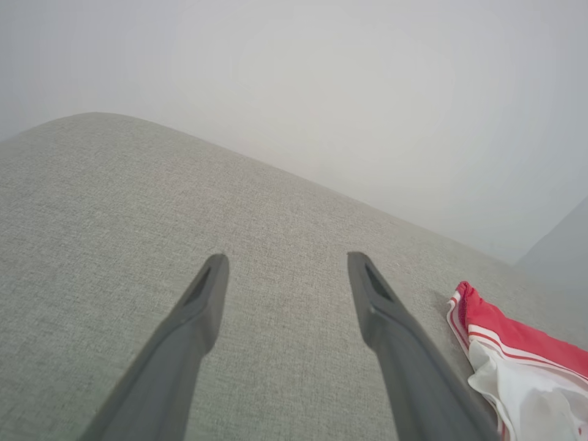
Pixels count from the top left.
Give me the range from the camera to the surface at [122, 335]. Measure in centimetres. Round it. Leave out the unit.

18

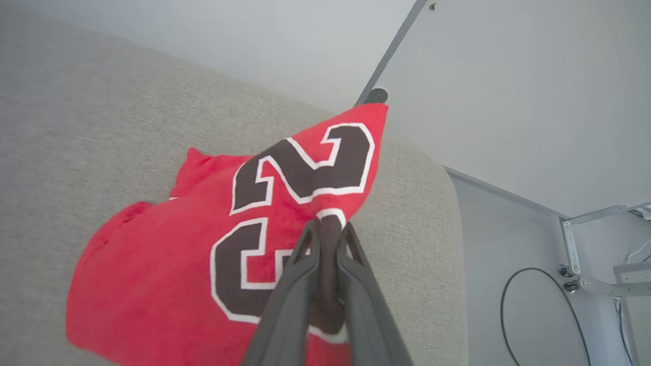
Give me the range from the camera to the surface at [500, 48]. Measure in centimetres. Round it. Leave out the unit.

46

